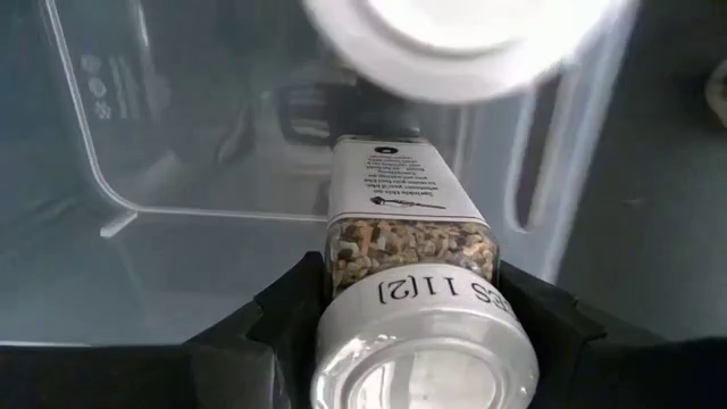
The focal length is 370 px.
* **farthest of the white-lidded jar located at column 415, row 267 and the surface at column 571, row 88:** The surface at column 571, row 88.
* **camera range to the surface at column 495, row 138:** 0.164m.
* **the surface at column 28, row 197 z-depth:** 0.144m.
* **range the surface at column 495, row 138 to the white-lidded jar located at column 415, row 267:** 0.113m.
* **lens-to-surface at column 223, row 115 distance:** 0.164m.
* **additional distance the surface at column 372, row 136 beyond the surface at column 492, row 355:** 0.098m.
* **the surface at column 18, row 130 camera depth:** 0.140m.
